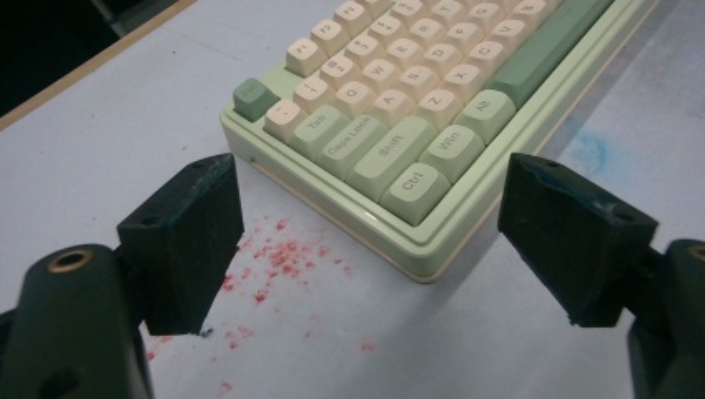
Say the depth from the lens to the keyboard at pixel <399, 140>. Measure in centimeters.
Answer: 14.8 cm
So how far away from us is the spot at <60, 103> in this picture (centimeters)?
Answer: 32.4 cm
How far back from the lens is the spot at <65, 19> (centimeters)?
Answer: 127.7 cm
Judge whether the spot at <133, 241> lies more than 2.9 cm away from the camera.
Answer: yes
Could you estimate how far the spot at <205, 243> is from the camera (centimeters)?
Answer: 8.5 cm
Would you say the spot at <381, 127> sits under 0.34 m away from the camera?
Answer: yes
